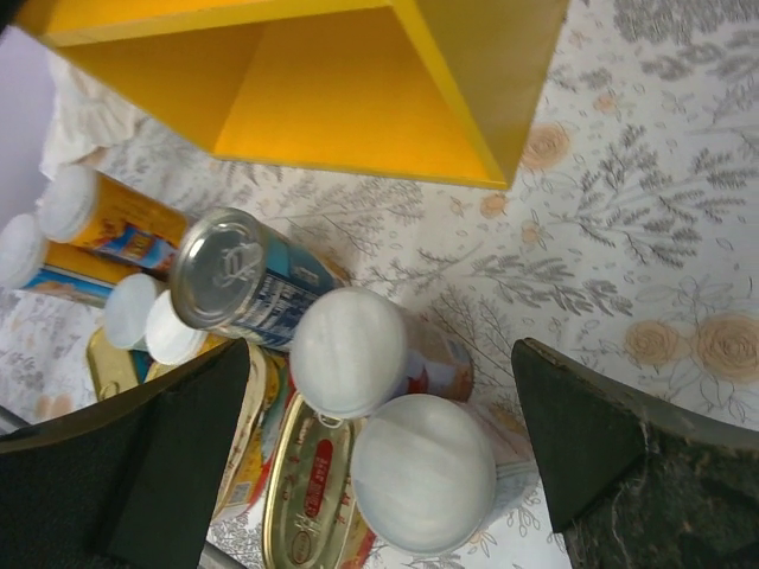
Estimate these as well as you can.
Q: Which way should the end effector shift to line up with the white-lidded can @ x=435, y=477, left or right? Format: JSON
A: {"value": "right"}
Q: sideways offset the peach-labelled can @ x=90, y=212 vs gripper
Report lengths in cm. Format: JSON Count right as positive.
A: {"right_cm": -22.6}
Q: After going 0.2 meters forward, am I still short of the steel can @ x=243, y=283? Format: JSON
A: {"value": false}
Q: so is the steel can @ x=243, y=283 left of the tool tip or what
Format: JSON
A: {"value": true}
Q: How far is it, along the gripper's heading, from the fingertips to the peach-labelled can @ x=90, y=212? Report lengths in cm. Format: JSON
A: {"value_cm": 19.0}
